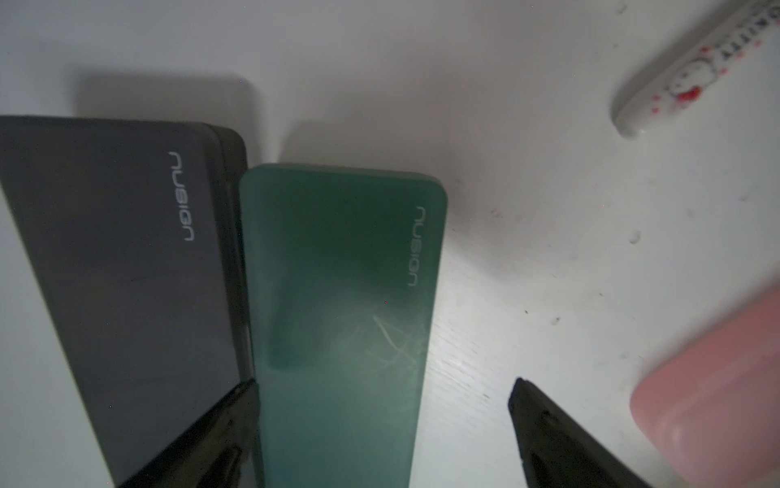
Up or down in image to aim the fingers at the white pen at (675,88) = up
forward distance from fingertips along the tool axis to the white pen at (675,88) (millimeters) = 41
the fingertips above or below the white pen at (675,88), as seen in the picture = below
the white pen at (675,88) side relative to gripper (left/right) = right
